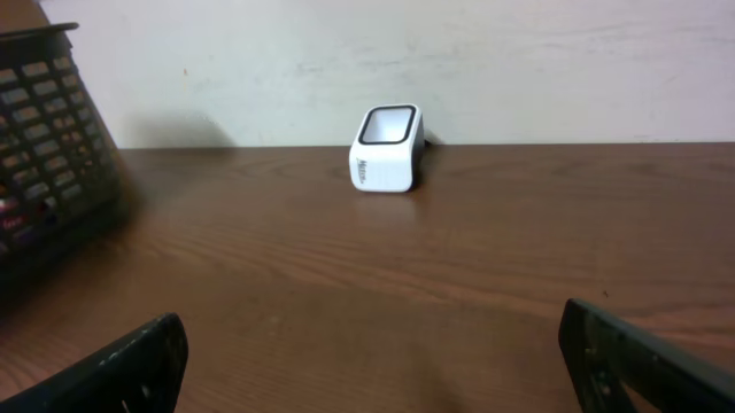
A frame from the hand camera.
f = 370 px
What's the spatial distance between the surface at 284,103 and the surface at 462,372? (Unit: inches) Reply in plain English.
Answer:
Straight-line distance, the surface at 284,103 to the surface at 462,372: 22.9 inches.
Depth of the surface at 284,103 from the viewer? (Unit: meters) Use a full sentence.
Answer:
From where the picture was taken, the surface at 284,103 is about 0.705 meters away.
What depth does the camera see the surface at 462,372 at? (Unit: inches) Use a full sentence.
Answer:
In camera coordinates, the surface at 462,372 has a depth of 10.5 inches.
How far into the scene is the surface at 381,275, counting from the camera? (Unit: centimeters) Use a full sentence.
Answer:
The z-distance from the camera to the surface at 381,275 is 36.9 centimeters.
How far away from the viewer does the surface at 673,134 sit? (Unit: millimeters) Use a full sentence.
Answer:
Looking through the camera, the surface at 673,134 is about 492 millimeters away.
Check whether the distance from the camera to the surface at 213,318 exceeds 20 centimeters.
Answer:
yes
